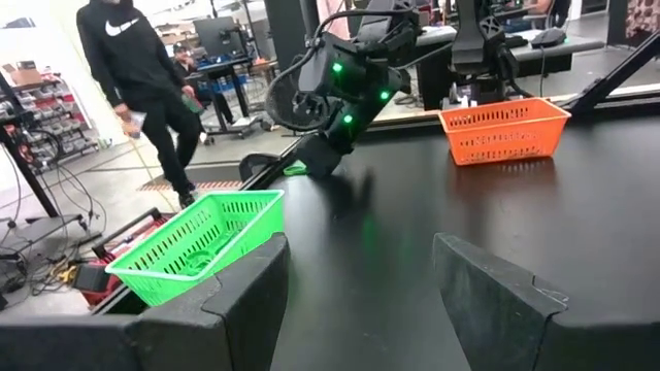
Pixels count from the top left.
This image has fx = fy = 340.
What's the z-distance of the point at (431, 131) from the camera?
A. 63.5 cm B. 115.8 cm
A.

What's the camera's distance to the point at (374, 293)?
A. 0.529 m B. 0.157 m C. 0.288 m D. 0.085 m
C.

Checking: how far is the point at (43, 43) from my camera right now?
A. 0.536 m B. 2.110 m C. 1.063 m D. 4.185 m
D.

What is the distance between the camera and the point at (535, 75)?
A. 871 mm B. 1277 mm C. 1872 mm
A.

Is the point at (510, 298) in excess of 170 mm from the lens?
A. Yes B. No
B.

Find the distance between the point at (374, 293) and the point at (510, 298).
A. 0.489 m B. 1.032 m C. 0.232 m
C.

